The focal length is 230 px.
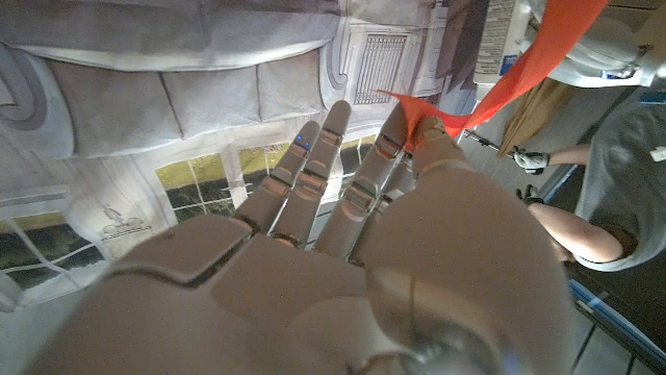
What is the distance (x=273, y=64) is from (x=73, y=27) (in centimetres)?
32.8

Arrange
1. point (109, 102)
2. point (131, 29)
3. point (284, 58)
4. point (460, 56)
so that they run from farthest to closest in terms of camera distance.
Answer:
point (460, 56)
point (284, 58)
point (109, 102)
point (131, 29)

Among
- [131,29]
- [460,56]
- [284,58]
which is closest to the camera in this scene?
[131,29]

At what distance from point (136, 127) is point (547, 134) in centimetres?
213.2

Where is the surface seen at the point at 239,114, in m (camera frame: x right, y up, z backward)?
(-0.247, 0.191, -0.588)

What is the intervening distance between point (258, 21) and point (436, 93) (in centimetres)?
70.2

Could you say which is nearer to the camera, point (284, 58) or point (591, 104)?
point (284, 58)

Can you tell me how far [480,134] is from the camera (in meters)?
1.861

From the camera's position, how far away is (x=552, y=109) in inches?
57.09

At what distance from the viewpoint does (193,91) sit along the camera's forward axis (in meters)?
0.487

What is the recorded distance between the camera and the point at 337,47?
1.968ft

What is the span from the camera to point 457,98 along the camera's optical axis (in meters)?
1.027

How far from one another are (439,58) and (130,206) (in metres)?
1.046

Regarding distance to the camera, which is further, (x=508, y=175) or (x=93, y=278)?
(x=508, y=175)

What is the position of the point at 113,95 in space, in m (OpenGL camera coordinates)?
(-0.424, 0.176, -0.440)

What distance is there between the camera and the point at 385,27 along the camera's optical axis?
62.7 cm

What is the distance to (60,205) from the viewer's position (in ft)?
1.645

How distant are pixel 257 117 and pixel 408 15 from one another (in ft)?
1.628

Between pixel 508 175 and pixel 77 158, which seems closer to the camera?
pixel 77 158

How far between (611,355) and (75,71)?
2.663 metres

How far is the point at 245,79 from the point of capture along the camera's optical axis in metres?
0.535

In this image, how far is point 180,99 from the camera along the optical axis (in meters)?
0.483

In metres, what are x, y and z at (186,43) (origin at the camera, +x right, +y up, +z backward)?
(-0.287, 0.269, -0.443)
